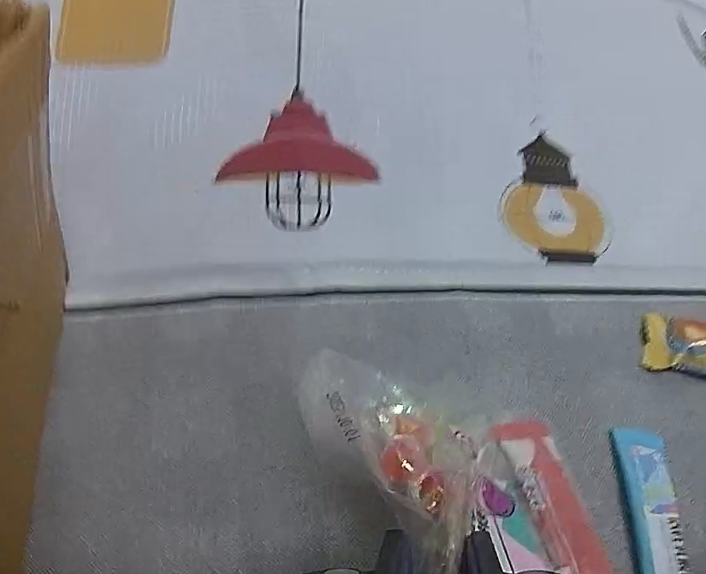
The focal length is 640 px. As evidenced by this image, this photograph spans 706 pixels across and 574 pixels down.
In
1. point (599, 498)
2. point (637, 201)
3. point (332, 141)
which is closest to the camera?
point (599, 498)

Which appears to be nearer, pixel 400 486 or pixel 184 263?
pixel 400 486

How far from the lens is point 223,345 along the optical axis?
256 mm

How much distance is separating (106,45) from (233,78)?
0.227 feet

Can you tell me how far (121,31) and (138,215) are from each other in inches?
3.95

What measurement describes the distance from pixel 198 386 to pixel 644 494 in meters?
0.18

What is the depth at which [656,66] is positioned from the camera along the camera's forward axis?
37.2 centimetres

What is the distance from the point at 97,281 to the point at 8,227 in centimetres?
9.2

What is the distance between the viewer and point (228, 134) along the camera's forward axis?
30.3 cm

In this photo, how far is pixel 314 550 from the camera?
0.629 ft

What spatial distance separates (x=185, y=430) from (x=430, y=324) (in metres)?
0.12

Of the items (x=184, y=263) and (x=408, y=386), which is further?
(x=184, y=263)

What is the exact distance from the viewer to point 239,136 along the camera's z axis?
0.996ft

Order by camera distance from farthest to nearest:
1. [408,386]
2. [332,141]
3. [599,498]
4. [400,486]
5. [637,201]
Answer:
[637,201] > [332,141] > [408,386] > [599,498] > [400,486]

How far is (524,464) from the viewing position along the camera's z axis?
225 mm

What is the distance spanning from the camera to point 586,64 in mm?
357

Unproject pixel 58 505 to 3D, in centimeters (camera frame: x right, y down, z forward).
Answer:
(-10.3, 6.9, 19.3)

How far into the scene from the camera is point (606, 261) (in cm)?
31.9

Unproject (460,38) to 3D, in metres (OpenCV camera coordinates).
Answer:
(0.056, -0.142, 0.339)

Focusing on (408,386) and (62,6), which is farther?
(62,6)

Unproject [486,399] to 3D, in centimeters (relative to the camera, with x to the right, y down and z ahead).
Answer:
(5.3, 4.5, 25.0)

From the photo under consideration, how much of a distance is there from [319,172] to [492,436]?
151mm

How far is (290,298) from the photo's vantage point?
0.28 meters
